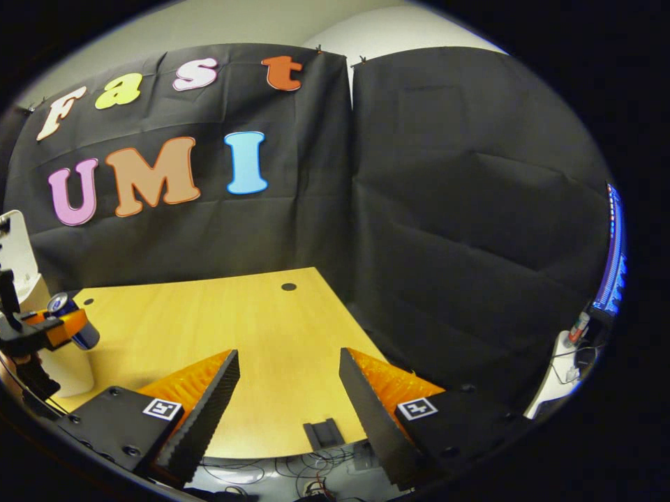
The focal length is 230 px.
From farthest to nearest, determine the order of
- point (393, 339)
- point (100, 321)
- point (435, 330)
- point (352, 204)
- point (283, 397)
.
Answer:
point (352, 204) > point (393, 339) > point (435, 330) > point (100, 321) > point (283, 397)

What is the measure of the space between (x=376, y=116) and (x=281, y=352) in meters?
1.09

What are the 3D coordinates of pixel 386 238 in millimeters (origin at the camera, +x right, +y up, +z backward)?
(225, 67, -985)

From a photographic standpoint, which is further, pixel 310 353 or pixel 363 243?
pixel 363 243

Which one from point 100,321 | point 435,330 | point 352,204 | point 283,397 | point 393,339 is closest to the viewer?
point 283,397

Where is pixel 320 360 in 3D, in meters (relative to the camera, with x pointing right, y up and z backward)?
(-0.021, -0.273, -0.459)

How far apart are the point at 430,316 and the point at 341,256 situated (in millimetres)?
567

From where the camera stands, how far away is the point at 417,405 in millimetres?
71

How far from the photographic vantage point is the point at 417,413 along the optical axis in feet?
0.21

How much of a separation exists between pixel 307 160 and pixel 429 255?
671mm

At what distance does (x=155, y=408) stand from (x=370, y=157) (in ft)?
3.62

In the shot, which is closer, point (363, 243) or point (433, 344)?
point (433, 344)

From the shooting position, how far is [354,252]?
1.17m

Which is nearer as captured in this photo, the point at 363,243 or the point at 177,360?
the point at 177,360

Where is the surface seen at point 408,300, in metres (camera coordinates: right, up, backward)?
(0.314, -0.222, -0.905)

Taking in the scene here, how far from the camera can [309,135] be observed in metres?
0.91

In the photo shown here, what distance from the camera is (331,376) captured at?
0.41 m

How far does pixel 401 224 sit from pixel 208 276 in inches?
33.17

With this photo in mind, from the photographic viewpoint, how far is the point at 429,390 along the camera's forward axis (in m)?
0.09

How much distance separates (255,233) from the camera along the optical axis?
0.92 m

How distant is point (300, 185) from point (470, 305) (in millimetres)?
853

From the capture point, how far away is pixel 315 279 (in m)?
0.89

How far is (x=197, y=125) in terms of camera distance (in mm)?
669
